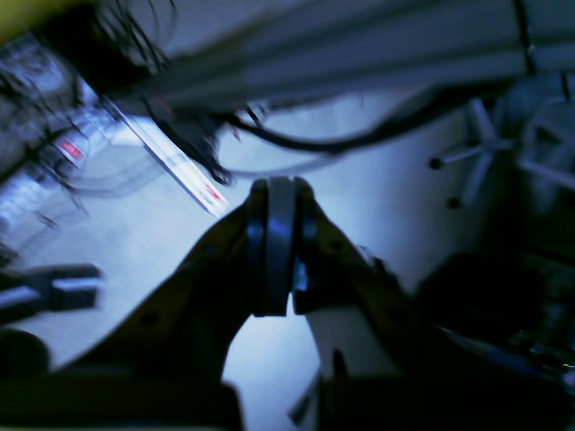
1. Say which is more distant from the camera: point (159, 313) or point (261, 236). Use a full sentence.
Of the two, point (159, 313) and point (261, 236), the farther is point (261, 236).
2. Estimate the true distance between point (210, 256) and point (159, 313). Use a full sentence.
Point (159, 313) lies at a distance from point (210, 256) of about 2.2 centimeters.
3. Depth to point (210, 256), please. Use a full sentence.
Looking through the camera, point (210, 256) is about 8.0 centimeters away.
4. I need to know if point (381, 314) is closer than 10 centimeters to the camera. (Y/N)
Y.
